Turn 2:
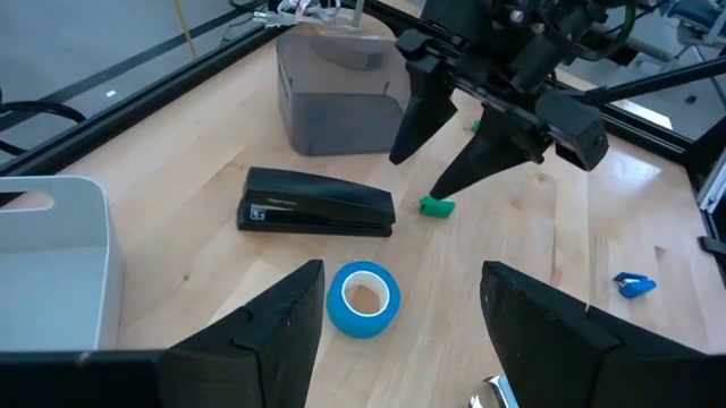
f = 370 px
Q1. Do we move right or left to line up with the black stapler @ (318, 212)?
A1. left

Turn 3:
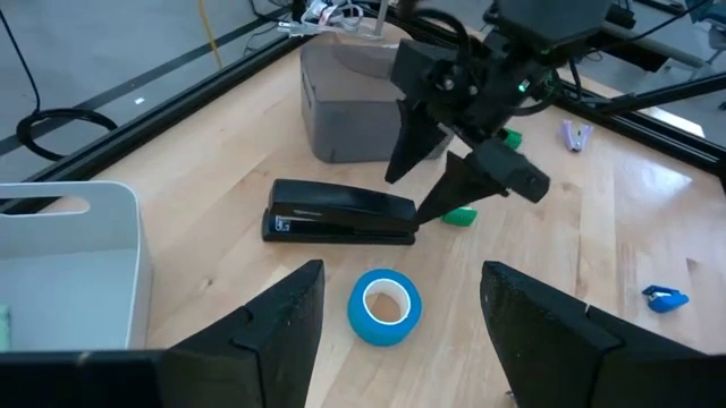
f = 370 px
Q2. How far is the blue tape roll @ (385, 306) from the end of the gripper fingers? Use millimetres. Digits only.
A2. 239

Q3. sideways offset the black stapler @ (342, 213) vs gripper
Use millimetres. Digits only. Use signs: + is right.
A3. -33

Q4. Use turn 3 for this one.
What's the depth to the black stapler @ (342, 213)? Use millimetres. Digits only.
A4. 344

